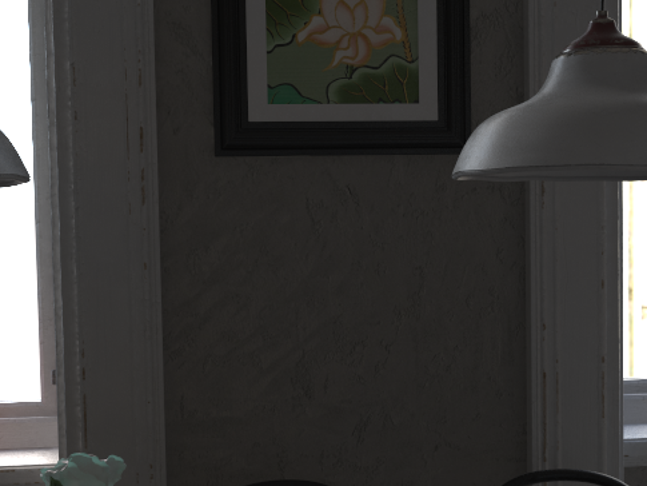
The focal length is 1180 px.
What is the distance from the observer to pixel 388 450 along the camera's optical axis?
2.41 metres

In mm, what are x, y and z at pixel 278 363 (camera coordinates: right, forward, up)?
(-92, 2381, -244)

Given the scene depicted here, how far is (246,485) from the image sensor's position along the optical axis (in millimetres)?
2221

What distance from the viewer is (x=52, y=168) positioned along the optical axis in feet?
7.61

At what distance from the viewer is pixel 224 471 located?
7.77 feet

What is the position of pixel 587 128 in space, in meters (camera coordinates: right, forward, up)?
(0.30, 1.33, 0.13)

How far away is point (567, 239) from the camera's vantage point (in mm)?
2422

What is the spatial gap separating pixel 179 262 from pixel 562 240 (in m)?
0.78

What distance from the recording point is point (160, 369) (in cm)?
232

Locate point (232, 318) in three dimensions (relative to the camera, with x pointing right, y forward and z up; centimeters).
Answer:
(-18, 237, -15)

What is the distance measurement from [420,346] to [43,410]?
2.99ft

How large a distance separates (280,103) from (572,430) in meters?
0.90

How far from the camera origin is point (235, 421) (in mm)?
2370

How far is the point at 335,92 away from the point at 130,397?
729mm

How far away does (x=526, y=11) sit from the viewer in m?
2.42

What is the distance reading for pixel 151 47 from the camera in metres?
2.31

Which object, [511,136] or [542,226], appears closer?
[511,136]

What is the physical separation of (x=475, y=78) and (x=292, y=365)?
692mm

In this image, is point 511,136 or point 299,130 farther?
point 299,130

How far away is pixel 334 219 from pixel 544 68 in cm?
53
